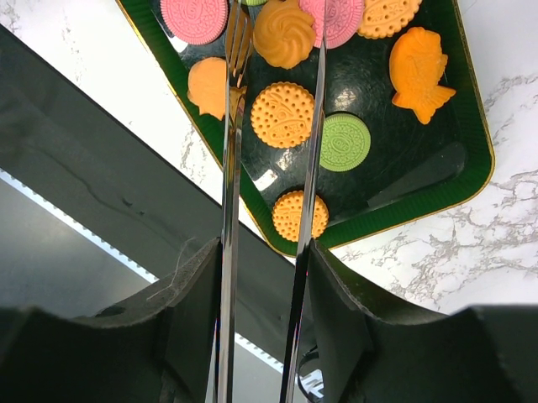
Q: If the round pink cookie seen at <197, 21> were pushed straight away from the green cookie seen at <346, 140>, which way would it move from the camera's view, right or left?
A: left
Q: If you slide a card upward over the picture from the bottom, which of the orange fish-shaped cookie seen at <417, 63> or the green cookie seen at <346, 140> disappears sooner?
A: the green cookie
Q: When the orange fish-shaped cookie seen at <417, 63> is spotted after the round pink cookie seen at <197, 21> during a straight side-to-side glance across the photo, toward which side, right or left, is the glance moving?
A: right
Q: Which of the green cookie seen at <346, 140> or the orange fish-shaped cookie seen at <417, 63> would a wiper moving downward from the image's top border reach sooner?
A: the orange fish-shaped cookie
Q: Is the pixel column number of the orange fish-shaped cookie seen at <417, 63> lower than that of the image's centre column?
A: no
